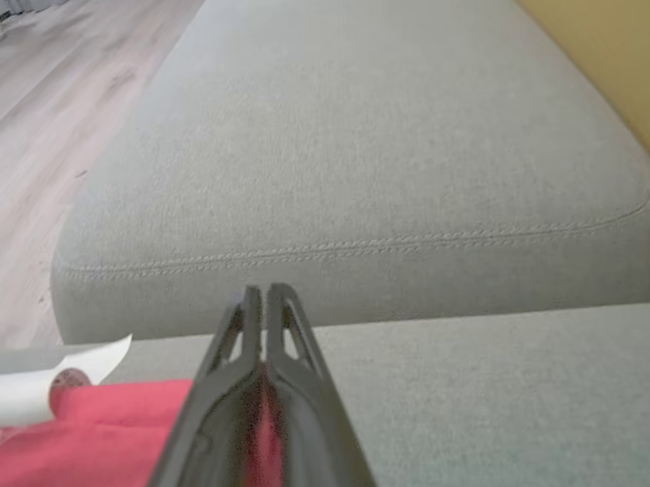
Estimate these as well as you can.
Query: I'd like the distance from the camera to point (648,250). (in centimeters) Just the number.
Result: 37.7
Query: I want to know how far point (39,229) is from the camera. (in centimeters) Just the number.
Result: 105.4
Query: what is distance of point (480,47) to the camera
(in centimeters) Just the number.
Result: 54.7
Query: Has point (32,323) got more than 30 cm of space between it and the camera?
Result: Yes
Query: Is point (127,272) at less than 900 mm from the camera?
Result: Yes
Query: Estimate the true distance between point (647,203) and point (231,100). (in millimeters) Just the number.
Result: 391
